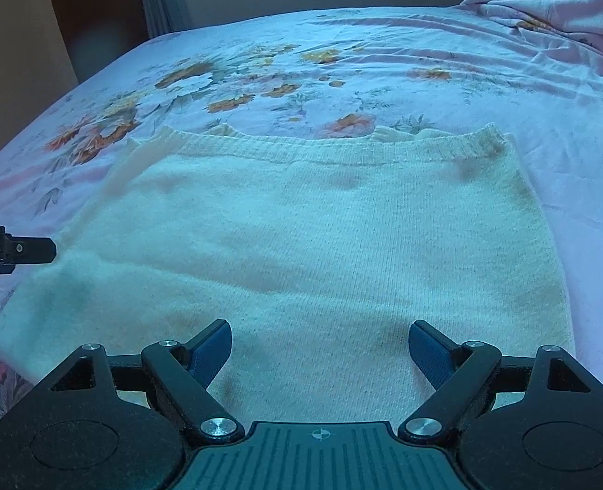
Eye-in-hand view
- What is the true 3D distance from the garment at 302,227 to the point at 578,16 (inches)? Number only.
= 28.1
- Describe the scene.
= A pale knitted piece of fabric, possibly a garment, lies spread out on a bed-like surface covered with a floral sheet. Dark gripper parts are visible along the bottom of the view, and the whole picture has a bluish tint.
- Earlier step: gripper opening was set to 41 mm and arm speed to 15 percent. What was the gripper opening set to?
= It was 41 mm.
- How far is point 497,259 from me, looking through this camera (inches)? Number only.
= 7.2
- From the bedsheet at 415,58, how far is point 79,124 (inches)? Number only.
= 23.6
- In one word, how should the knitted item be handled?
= Gently
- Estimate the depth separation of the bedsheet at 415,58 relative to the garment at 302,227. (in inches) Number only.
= 8.7
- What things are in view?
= A pale knitted fabric item, a floral sheet and dark gripper parts are in view.
